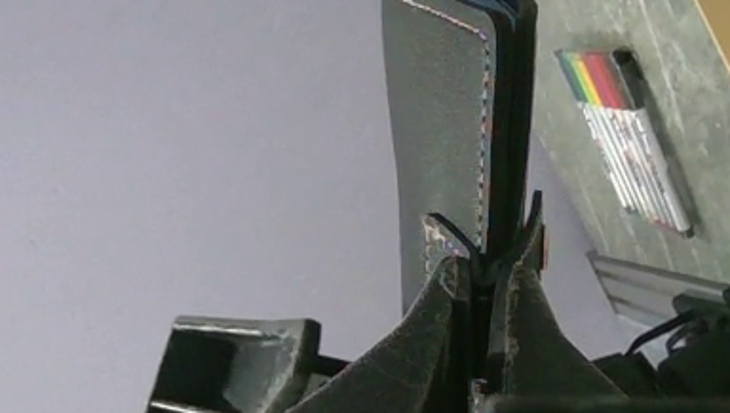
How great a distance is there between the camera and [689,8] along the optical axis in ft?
1.358

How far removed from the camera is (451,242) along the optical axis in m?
0.155

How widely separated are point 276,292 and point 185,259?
0.086 metres

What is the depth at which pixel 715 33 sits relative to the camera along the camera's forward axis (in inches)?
12.70

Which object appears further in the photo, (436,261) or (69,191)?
(69,191)

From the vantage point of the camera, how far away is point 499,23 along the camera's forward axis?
0.130 meters

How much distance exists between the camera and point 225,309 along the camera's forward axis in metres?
0.794

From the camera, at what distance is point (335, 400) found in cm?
8.6

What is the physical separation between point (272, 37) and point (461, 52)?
2.224 ft

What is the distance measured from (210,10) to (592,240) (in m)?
0.432

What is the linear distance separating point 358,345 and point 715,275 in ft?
1.181

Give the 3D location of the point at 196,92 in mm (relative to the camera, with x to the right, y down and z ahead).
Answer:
(-149, -105, 796)

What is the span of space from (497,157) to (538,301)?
3.1cm

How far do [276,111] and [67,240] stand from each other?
21.2 centimetres

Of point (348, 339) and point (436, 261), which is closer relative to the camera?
point (436, 261)

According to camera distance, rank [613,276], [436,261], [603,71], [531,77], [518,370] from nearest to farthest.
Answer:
[518,370] < [531,77] < [436,261] < [603,71] < [613,276]

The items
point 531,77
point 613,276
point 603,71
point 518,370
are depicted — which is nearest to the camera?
point 518,370

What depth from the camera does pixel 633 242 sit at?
0.687m

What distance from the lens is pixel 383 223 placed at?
0.804 meters

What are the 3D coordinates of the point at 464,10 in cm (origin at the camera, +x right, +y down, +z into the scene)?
(1.7, -3.4, 14.0)

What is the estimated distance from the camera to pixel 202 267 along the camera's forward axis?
79.4cm

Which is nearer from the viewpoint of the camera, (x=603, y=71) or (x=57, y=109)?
(x=603, y=71)

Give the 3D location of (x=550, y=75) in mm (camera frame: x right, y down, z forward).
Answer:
(156, -110, 678)
